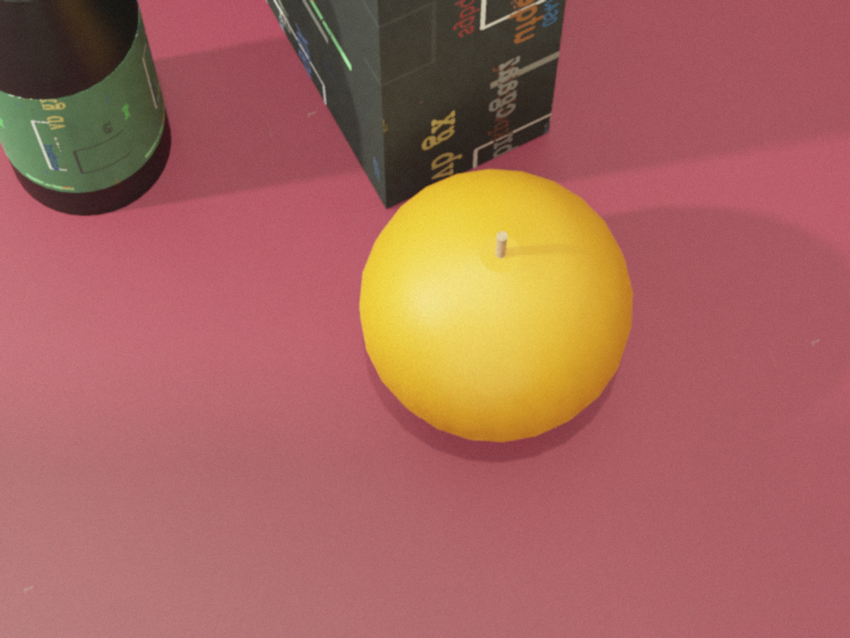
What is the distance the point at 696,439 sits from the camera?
0.510 metres

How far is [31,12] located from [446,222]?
110 millimetres

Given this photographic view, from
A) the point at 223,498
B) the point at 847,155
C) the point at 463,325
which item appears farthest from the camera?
the point at 847,155

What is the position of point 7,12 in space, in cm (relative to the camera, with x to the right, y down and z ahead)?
(-9.8, -7.2, 45.0)

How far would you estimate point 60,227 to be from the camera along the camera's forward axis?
1.751ft

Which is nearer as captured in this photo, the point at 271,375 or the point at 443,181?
the point at 443,181

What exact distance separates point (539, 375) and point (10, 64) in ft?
0.484

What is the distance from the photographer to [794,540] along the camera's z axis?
500 millimetres

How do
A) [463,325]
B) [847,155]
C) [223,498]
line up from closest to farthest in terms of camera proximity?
[463,325]
[223,498]
[847,155]

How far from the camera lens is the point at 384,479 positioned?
1.660ft

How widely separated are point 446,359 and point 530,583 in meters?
0.071

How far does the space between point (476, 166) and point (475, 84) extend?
4.8 centimetres

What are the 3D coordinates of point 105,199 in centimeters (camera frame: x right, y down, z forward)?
(-8.8, -3.3, 52.8)

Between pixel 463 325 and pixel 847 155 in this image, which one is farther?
pixel 847 155

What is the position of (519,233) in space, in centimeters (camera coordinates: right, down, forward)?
(2.3, -2.1, 46.3)

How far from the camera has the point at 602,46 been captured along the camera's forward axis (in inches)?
21.88

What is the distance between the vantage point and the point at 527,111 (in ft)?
1.723

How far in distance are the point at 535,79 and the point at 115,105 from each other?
0.111m

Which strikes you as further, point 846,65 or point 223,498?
point 846,65

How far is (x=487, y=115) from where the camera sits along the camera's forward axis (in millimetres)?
515

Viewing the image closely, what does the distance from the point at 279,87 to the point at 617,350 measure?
0.452 ft

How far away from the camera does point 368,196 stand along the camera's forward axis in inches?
21.16

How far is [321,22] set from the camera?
0.502 metres
